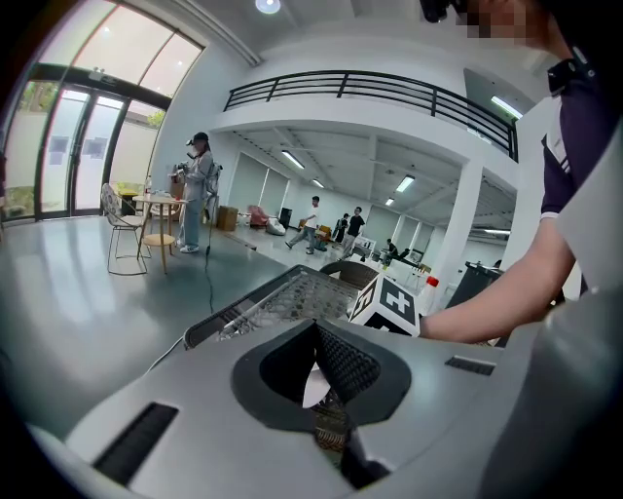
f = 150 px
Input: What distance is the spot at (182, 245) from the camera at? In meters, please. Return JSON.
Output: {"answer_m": 1.69}
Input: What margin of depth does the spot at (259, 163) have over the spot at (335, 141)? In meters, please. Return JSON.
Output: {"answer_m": 2.00}
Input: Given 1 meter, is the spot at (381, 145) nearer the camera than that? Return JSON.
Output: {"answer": false}
